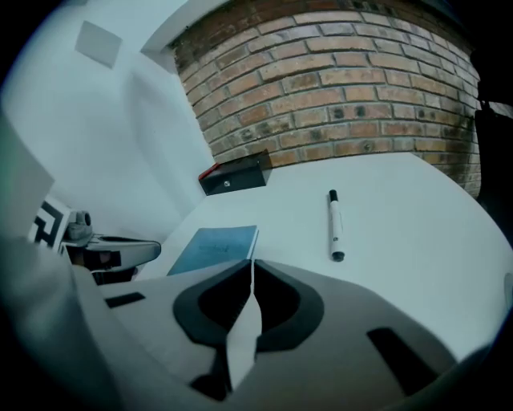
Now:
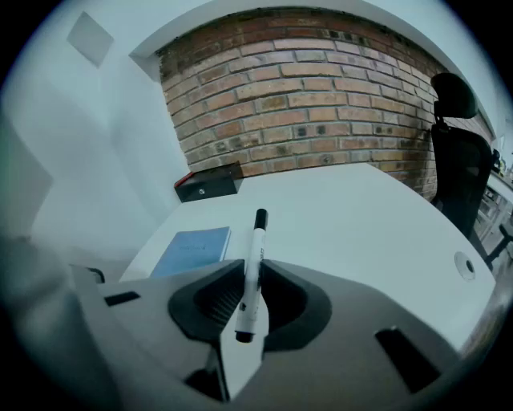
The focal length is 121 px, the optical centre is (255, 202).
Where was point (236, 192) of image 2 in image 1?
[264, 184]
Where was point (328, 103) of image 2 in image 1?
[365, 81]
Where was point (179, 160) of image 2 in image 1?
[204, 151]
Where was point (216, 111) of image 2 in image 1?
[240, 96]
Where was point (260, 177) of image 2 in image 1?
[291, 167]
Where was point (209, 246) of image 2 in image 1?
[232, 247]
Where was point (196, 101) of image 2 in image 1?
[217, 87]
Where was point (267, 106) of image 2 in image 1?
[296, 85]
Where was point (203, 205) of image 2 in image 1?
[229, 198]
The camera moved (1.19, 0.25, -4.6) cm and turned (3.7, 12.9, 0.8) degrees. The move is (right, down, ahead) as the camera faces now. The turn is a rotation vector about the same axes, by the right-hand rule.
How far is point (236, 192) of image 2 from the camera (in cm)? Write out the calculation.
Same point in image 1: (264, 184)
Lens distortion: small
Corrected for the turn = (264, 184) rotated by (-3.7, -12.9, -0.8) degrees = (236, 192)
Parallax in x = 236 − 236 = 0 px, too small to triangulate
Depth by eye ≈ 40.1 cm
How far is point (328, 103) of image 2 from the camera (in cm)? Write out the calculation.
Same point in image 1: (365, 81)
Lens distortion: too large to triangulate
Depth by eye ≈ 33.6 cm
